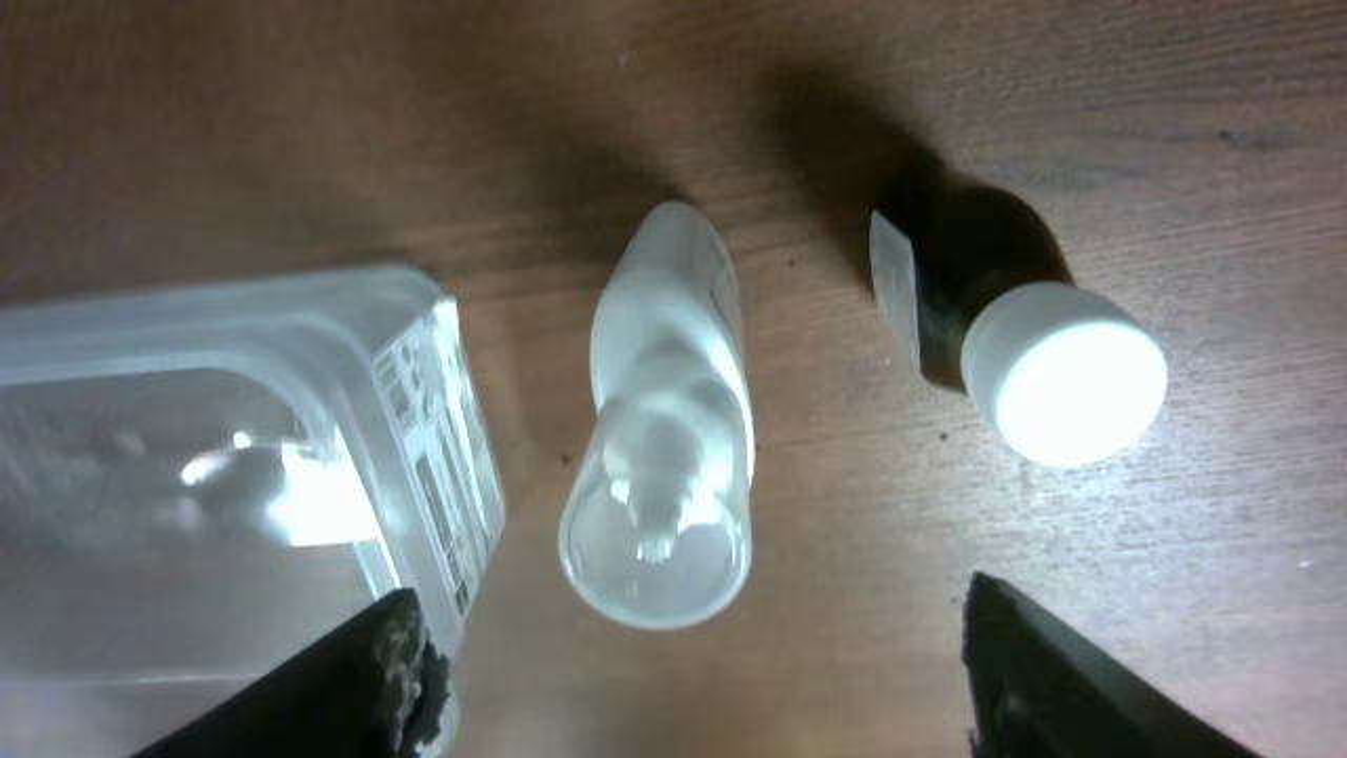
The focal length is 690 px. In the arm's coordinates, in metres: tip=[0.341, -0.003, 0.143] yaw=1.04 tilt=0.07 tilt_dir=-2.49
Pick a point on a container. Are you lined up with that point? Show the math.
Container: at (657, 535)
Where the gripper would land: (680, 494)
Gap right in the image ≈ -0.004 m
Gap up in the image ≈ -0.007 m
Image right, in the arm's axes = (cos(yaw), sin(yaw)) = (cos(1.04), sin(1.04)) = (0.506, 0.862)
Image up, in the arm's axes = (-sin(yaw), cos(yaw)) = (-0.862, 0.506)
Move = gap right * image right + gap up * image up = -0.004 * (0.506, 0.862) + (-0.007) * (-0.862, 0.506) = (0.004, -0.007) m
Goal = tip + move = (0.341, -0.003) + (0.004, -0.007) = (0.345, -0.010) m
Length of the move = sqrt(0.004^2 + (-0.007)^2) = 0.008 m
Lined up (within 0.02 m)? 0.008 < 0.02, so yes
